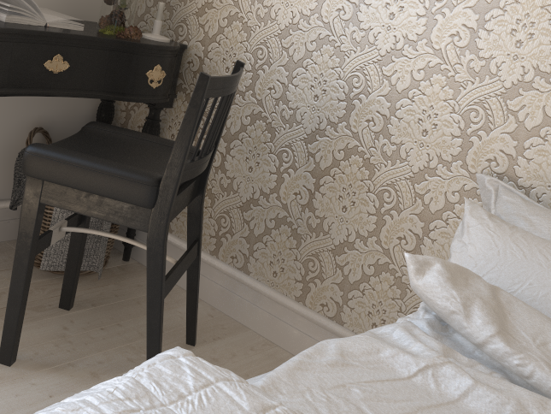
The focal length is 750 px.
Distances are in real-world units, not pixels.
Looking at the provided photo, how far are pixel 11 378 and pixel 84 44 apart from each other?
3.16 feet

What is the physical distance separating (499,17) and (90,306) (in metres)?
1.48

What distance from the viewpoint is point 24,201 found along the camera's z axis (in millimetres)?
1845

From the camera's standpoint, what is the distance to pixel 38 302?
2.33 metres

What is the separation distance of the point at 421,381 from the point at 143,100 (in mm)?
1410

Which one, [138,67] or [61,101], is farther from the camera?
[61,101]

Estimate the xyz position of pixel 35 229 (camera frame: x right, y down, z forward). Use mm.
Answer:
(-596, 57, 1865)

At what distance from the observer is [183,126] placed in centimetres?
173

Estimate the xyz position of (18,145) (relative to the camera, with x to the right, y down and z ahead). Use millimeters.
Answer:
(-906, -213, 2609)

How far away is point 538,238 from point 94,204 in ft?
3.33

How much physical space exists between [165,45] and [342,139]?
0.67m

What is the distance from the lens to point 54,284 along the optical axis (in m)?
2.47

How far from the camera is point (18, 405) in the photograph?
1.83 metres

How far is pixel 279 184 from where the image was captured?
239cm

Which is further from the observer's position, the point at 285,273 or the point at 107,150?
the point at 285,273

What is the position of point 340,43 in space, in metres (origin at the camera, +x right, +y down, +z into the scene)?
(0.19, -0.48, 2.21)

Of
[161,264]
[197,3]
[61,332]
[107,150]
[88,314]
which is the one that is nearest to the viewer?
[161,264]

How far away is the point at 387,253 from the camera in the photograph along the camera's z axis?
2.19 m

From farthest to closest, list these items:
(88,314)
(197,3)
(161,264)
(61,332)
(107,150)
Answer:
(197,3) > (88,314) > (61,332) > (107,150) > (161,264)

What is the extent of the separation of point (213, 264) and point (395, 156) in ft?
2.54

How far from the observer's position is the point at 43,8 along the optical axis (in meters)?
2.38

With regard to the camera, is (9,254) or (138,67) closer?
(138,67)

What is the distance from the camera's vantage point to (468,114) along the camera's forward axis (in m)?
2.00
